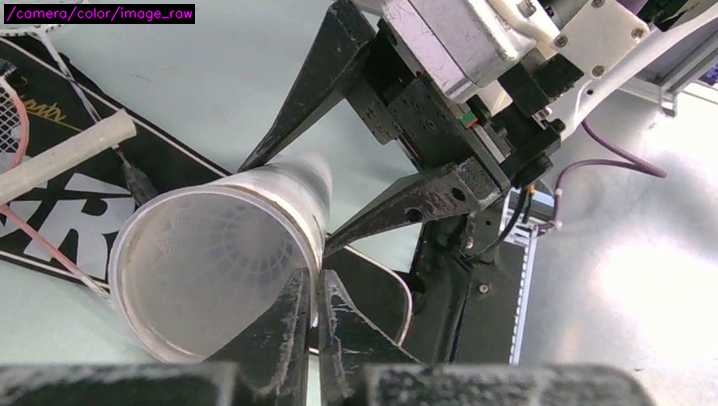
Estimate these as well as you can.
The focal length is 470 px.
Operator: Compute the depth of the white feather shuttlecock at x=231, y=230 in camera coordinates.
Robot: It's roughly 18 cm from the lens.
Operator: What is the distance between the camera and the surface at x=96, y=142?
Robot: About 46 cm.
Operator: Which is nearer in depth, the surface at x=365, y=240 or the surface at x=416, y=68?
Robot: Should be the surface at x=416, y=68.
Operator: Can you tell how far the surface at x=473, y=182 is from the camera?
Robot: Looks like 20 cm.
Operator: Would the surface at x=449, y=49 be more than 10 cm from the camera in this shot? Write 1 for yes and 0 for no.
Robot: 1
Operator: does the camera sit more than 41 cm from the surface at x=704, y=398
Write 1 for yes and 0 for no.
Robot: 1
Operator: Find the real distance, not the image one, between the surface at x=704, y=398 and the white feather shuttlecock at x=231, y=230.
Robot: It comes to 59 cm.
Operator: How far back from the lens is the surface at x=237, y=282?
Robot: It's 17 cm away.
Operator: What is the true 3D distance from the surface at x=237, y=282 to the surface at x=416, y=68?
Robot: approx 12 cm
